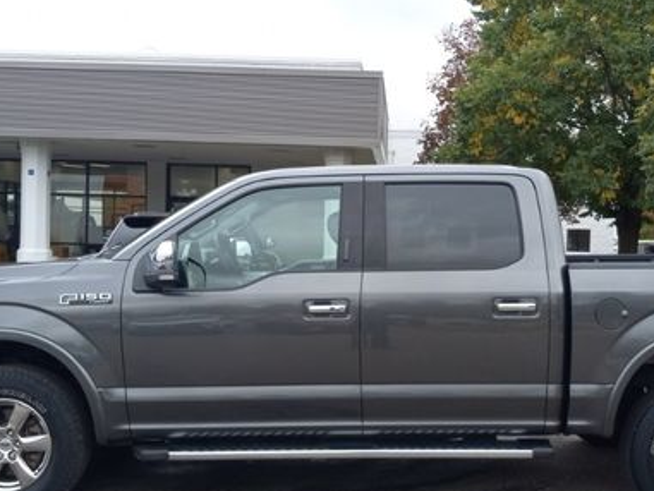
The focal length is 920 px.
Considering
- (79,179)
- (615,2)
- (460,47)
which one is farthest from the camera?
(460,47)

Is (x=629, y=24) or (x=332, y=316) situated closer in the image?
(x=332, y=316)

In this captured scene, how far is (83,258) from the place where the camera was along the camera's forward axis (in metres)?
5.65

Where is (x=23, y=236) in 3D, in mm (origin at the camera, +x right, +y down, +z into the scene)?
(-7396, -220, 22976)

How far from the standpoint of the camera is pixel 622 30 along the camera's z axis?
74.7 feet

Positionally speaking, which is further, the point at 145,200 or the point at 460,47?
the point at 460,47

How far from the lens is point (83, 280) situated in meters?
5.24

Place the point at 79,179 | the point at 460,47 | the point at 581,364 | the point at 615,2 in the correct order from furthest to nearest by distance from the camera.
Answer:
the point at 460,47, the point at 79,179, the point at 615,2, the point at 581,364

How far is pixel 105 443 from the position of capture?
527cm

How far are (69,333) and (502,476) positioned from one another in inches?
117

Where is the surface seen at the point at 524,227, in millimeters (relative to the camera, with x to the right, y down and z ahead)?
(1134, -104, 5229)

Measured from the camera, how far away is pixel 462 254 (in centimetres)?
520

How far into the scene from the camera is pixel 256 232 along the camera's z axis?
17.5 feet

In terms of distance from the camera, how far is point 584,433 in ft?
16.8

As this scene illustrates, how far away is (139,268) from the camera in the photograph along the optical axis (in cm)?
520

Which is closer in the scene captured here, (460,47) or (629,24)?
(629,24)

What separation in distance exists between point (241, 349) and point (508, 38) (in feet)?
71.1

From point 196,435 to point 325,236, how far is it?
4.39 ft

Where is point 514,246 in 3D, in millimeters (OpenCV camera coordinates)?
(1067, 5, 5191)

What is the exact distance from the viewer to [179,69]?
21461mm

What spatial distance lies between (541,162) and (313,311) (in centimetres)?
1997

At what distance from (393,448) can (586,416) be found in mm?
1094

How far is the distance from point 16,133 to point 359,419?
62.1 ft
